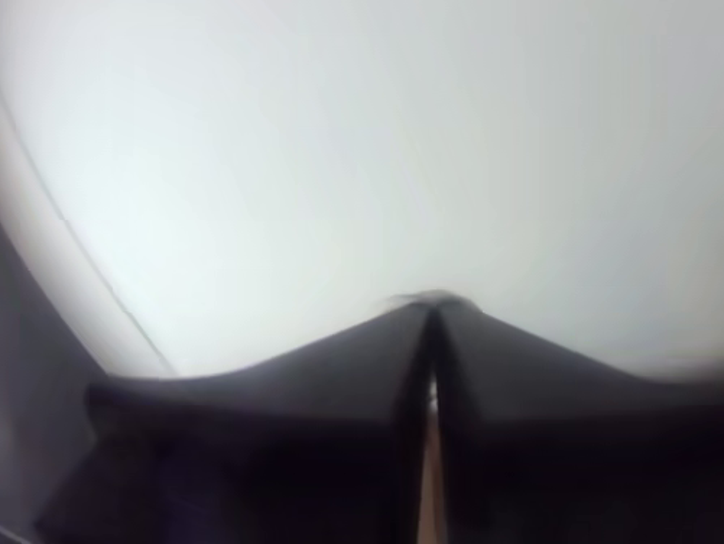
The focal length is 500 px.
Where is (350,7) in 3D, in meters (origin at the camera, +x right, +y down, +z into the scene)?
(-0.020, -0.286, 0.490)

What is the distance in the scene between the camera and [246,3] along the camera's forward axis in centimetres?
54.0

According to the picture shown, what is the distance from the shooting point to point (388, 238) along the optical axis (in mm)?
672

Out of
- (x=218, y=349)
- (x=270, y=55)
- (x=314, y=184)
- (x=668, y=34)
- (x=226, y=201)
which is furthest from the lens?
(x=218, y=349)

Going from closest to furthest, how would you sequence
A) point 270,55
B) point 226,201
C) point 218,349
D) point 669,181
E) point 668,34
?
point 668,34, point 669,181, point 270,55, point 226,201, point 218,349

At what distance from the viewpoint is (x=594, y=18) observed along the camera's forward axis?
39.2 cm

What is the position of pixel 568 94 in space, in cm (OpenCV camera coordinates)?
(21.0, -17.8, 45.3)

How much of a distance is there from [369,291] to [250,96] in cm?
33.3

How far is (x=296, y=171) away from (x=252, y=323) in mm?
388

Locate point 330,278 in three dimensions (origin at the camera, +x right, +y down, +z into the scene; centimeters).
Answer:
(-4.9, 1.1, 77.4)

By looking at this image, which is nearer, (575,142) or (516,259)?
(575,142)

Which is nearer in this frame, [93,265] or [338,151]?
[338,151]

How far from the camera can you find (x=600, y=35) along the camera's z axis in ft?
1.316

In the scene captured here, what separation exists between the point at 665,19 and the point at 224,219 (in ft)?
2.269

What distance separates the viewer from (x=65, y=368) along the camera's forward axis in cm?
157.5

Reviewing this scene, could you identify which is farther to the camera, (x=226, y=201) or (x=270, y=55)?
(x=226, y=201)

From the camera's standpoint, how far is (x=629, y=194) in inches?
19.41

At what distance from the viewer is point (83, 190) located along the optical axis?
38.12 inches

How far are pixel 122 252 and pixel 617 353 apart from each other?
0.993m

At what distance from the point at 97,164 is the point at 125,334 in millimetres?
597

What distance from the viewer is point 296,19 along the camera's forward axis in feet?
1.725

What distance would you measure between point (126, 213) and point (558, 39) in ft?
2.805

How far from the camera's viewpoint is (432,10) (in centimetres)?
45.6
